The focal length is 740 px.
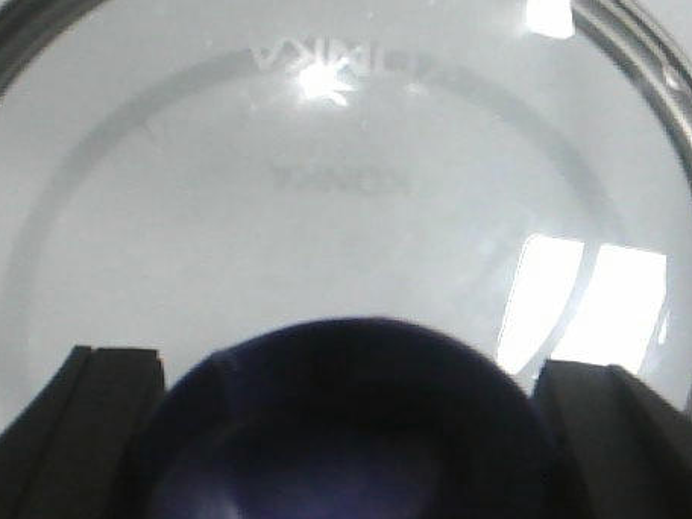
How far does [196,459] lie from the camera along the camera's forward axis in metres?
0.092

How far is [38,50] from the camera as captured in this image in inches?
6.45

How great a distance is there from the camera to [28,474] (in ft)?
0.266

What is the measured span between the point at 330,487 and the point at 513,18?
0.122 m

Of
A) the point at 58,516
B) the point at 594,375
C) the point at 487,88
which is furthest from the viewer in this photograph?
the point at 487,88

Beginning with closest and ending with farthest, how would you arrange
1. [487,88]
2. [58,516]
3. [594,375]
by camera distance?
[58,516] < [594,375] < [487,88]

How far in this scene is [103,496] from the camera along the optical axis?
80mm

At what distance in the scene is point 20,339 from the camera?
196 millimetres

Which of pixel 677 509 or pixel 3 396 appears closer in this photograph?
pixel 677 509

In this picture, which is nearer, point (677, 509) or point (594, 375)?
point (677, 509)

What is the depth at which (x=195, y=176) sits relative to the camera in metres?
0.184

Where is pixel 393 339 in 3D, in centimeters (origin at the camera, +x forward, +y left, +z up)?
(9.1, -0.6, -1.0)

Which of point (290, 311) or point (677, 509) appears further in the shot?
point (290, 311)

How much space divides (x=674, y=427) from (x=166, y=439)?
0.060m

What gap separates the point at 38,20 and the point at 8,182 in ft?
0.143

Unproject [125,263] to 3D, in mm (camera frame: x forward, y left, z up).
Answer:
(191, 56, -1)

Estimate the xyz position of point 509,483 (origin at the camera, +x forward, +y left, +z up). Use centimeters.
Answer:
(9.2, -2.0, -2.7)

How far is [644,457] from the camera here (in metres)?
0.090

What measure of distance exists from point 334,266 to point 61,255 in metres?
0.069

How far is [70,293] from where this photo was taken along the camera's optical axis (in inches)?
7.58

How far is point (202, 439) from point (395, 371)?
2.5cm

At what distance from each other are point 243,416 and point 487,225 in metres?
0.114

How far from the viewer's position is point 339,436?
3.64 inches
